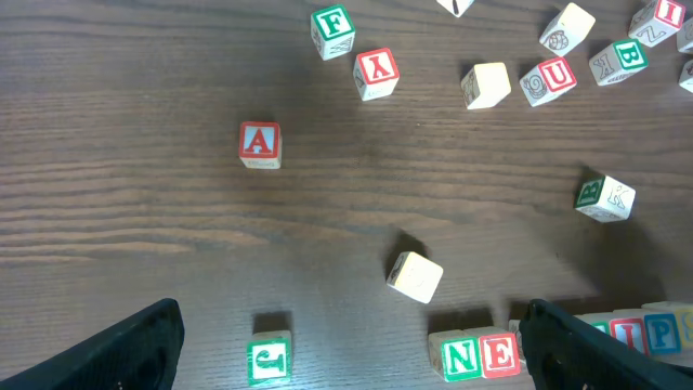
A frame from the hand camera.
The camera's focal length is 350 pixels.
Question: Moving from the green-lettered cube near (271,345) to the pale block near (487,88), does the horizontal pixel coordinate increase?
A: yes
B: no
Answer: A: yes

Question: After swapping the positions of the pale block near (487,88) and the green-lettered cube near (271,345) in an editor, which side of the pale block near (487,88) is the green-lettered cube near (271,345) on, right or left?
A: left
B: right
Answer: B: right

